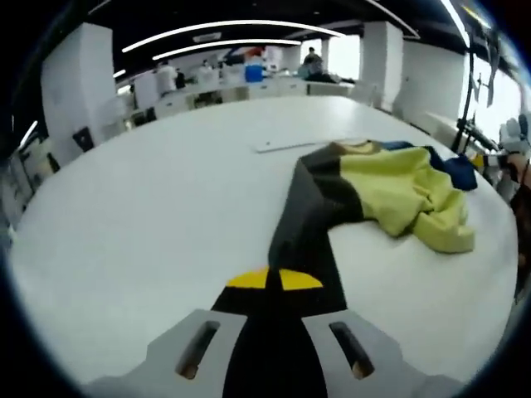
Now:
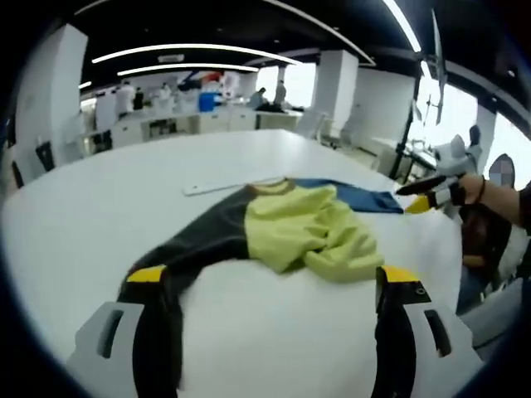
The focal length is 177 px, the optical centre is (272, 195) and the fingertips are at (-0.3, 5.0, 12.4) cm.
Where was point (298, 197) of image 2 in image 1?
[394, 155]
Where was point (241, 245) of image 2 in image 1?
[355, 205]
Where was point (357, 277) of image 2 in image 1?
[458, 247]
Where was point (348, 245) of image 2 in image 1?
[454, 209]
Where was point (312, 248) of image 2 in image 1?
[423, 209]
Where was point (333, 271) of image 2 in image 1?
[444, 238]
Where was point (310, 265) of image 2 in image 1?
[418, 231]
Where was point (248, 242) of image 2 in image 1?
[361, 201]
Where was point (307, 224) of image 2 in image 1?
[411, 184]
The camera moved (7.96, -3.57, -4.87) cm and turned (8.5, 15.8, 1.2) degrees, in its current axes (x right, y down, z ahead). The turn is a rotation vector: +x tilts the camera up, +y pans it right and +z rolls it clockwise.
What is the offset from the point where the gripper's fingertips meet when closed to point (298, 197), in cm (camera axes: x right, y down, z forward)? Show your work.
Match in image 1: (394, 155)
Lens distortion: too large to triangulate
Estimated depth ≈ 35.8 cm
Right of the camera = (x − centre x) × depth ÷ focal length = (298 − 272) × 35.8 ÷ 177 = 5.3 cm
Down from the camera = (y − centre y) × depth ÷ focal length = (197 − 195) × 35.8 ÷ 177 = 0.4 cm
From the fingertips = (right, down, depth) − fingertips = (5.3, 0.4, 35.8) − (-0.3, 5.0, 12.4) = (5.6, -4.6, 23.4) cm
Between the fingers? no
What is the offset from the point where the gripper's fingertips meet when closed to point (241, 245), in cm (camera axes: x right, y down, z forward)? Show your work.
Match in image 1: (355, 205)
Lens distortion: too large to triangulate
Estimated depth ≈ 24.7 cm
Right of the camera ≈ -4.4 cm
Down from the camera ≈ 7.3 cm
From the fingertips = (right, down, depth) − fingertips = (-4.4, 7.3, 24.7) − (-0.3, 5.0, 12.4) = (-4.1, 2.3, 12.3) cm
Between the fingers? no
